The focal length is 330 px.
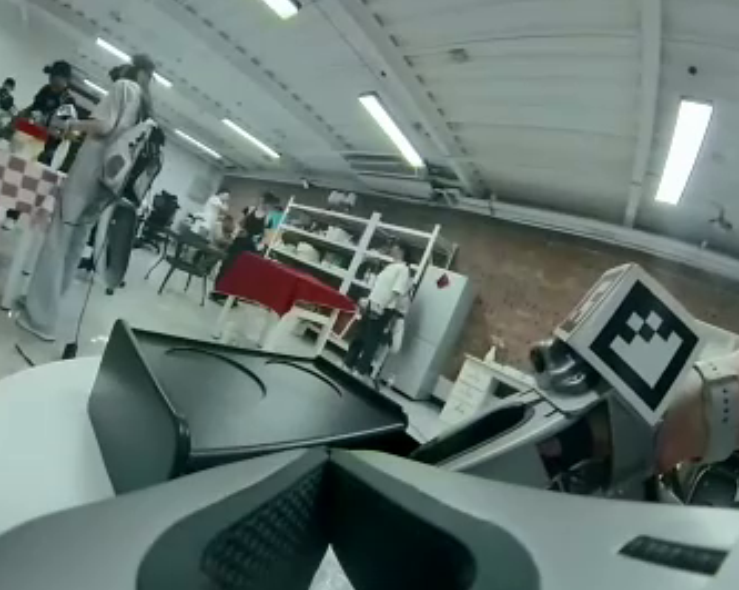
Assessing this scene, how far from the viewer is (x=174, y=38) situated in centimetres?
314.8

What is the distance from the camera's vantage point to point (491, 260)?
4439 millimetres

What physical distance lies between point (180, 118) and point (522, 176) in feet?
17.01

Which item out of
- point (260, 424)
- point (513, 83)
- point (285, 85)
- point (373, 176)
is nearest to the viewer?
point (260, 424)

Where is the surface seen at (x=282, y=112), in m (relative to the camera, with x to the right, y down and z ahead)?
(-1.230, -2.679, 4.371)

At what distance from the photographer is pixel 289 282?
89.52 inches

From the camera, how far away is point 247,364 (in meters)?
0.30

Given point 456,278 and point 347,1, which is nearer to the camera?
point 347,1

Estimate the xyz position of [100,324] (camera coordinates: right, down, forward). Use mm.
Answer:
(-1787, 230, 1847)

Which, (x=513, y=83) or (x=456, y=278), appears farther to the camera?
(x=456, y=278)

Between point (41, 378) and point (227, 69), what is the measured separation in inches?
187.41

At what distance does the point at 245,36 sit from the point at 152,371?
4.29 meters

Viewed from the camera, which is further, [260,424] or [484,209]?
[484,209]

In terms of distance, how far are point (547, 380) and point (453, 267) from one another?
464.1 centimetres

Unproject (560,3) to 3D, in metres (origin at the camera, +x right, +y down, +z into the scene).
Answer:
(1.263, -1.804, 1.553)

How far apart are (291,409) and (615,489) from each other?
0.23 m

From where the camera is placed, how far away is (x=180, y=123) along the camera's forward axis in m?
4.51

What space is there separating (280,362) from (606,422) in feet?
0.96

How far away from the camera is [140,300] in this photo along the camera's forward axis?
105.49 inches

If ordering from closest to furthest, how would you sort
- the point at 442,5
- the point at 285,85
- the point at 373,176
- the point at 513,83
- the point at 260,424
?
1. the point at 260,424
2. the point at 442,5
3. the point at 513,83
4. the point at 285,85
5. the point at 373,176

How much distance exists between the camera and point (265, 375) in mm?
296

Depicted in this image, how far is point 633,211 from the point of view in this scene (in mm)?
3109

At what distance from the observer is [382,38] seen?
2404mm
